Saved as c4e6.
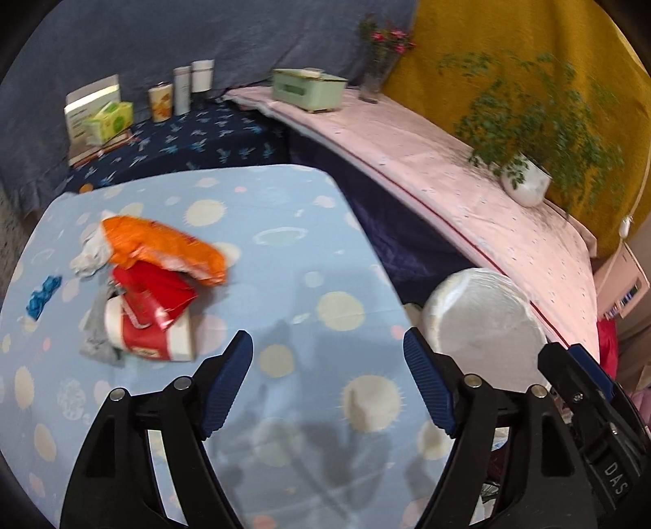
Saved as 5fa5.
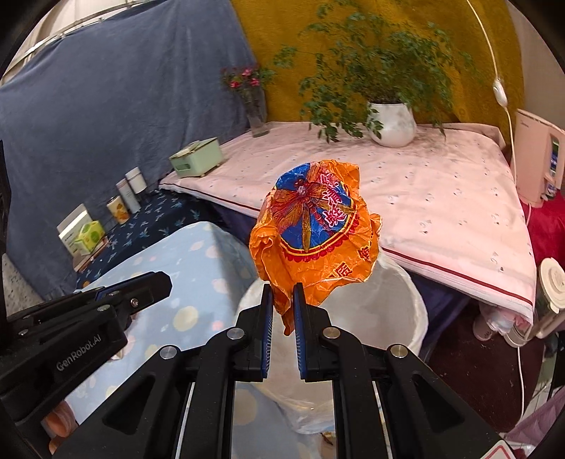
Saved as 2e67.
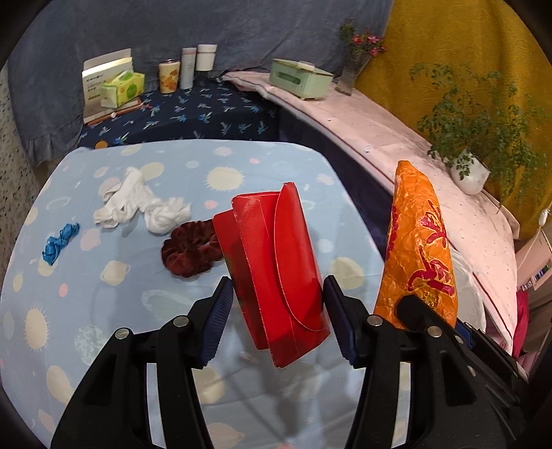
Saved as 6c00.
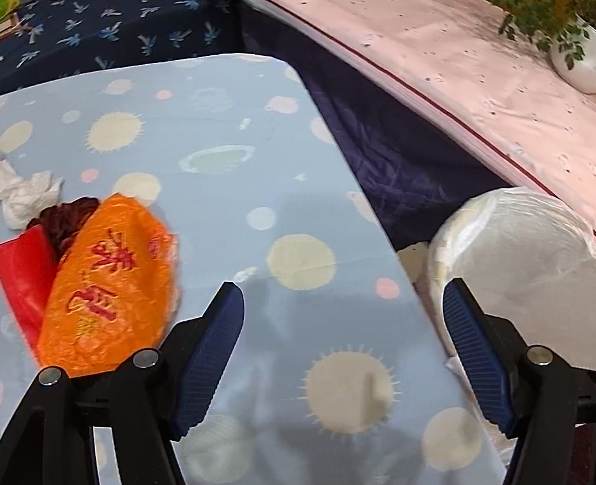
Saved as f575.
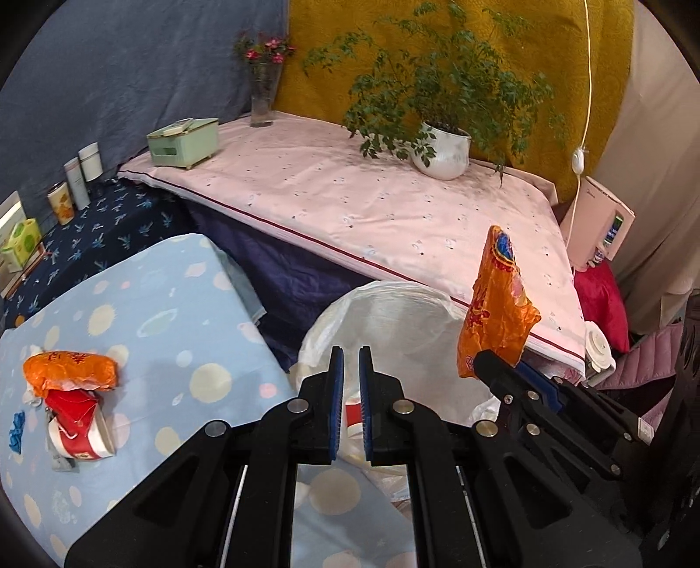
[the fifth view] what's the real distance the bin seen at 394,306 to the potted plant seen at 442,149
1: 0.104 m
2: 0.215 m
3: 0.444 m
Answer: 3
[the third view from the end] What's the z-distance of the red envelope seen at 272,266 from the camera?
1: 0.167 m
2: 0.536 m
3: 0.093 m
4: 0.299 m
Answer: 3
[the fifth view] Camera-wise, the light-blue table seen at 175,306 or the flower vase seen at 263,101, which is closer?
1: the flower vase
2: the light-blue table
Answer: 2
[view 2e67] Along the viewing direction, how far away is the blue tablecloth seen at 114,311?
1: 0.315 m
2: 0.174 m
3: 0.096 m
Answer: 2
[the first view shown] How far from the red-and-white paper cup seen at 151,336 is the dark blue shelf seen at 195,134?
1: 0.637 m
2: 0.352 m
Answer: 1
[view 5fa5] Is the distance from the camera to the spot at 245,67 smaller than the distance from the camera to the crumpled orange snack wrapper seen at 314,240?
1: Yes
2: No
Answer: 2
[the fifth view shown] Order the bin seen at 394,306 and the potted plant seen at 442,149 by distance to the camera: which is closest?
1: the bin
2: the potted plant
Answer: 1
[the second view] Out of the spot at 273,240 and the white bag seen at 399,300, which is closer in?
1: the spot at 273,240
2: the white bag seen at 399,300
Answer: 1
